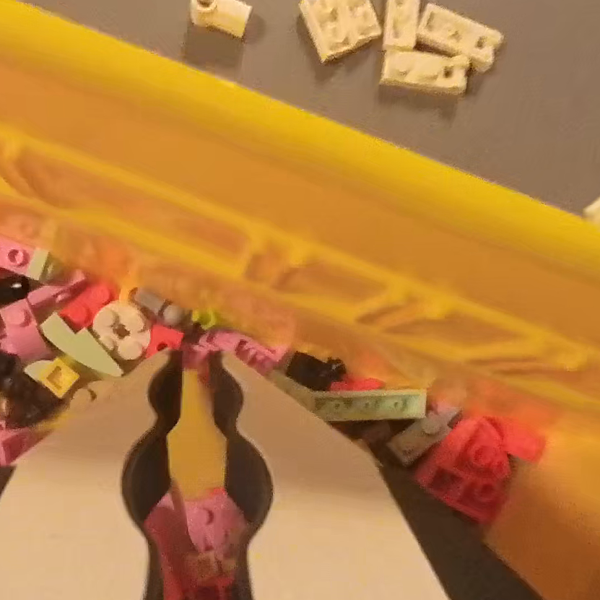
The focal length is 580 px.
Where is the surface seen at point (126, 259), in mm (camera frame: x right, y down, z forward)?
(-40, -8, 128)

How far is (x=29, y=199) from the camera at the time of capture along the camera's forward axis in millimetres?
110

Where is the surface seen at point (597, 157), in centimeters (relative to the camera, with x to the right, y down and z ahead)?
(7.8, -3.5, 18.8)

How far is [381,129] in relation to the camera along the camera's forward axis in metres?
0.179

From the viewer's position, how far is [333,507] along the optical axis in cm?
8.5

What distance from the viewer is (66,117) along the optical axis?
75mm

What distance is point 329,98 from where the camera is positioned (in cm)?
17.8

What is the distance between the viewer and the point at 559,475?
153 mm

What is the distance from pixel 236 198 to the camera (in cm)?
8.2

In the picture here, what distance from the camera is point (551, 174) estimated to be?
186 mm

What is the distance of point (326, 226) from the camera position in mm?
82

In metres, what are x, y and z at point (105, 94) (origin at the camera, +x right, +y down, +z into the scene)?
(-0.022, -0.022, 0.067)
